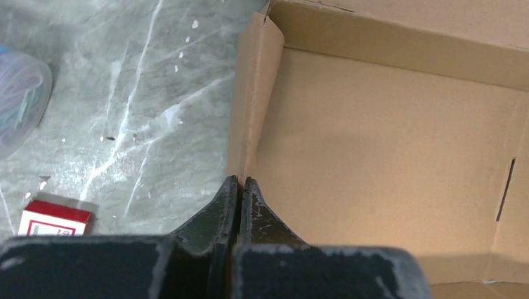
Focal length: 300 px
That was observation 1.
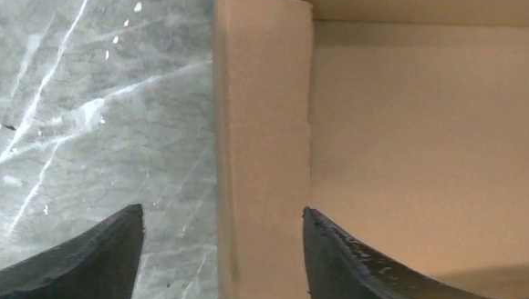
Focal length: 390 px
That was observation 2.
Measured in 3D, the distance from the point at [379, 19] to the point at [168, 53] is 5 in.
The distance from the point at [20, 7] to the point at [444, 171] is 11 in.
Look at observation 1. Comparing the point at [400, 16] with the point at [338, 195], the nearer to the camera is the point at [400, 16].
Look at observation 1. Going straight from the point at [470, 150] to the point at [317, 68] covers 6 in.
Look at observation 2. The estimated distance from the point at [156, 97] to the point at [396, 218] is 7 in.
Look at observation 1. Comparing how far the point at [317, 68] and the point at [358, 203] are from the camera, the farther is the point at [358, 203].
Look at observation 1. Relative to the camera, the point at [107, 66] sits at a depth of 7 in.
